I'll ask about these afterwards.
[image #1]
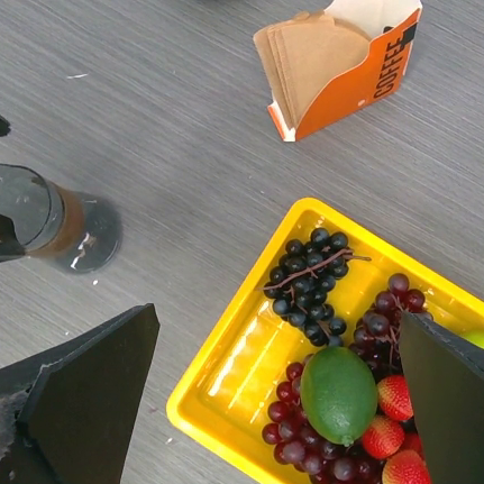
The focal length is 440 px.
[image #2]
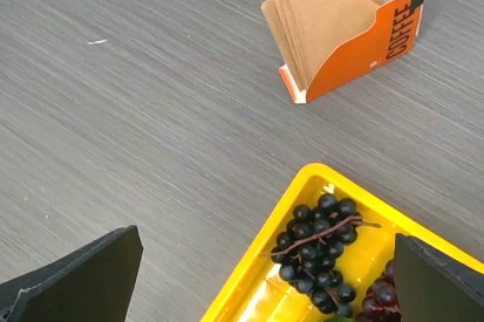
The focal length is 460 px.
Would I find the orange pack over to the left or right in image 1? Right
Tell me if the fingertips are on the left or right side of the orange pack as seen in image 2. Left
